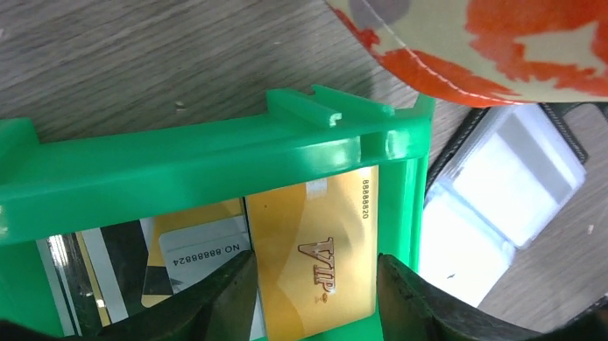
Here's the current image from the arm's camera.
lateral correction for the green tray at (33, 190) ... Left 2.2 inches.
